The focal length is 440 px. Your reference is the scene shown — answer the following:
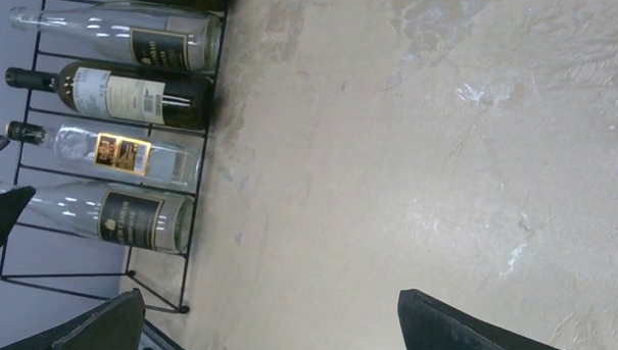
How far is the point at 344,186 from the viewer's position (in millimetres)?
454

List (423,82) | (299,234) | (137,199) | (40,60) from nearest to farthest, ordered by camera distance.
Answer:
(423,82) < (299,234) < (137,199) < (40,60)

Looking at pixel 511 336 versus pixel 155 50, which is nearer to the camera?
pixel 511 336

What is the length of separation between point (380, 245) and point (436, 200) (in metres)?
0.07

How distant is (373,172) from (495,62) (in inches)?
5.52

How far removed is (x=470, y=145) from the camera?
36.8 centimetres

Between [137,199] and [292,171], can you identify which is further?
[137,199]

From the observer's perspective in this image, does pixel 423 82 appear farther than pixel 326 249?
No

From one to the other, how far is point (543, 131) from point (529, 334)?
14.5cm

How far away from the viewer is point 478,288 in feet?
1.14

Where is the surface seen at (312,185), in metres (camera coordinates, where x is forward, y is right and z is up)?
(0.487, 0.002, -0.011)

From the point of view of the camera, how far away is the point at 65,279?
781 millimetres

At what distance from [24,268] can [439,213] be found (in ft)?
2.35

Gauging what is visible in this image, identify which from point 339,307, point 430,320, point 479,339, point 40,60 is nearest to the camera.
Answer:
point 479,339

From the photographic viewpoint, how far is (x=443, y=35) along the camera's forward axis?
399 millimetres

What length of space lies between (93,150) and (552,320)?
21.62 inches

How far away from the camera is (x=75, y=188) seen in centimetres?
59.5

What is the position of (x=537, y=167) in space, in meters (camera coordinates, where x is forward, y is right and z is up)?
(0.330, 0.164, 0.005)

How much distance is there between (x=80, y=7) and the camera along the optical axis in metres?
0.61

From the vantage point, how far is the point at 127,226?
0.57 metres

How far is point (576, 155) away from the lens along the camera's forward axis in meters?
0.31

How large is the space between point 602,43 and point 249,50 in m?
0.41

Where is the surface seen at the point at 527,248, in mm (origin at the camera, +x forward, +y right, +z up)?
(327, 156, -53)
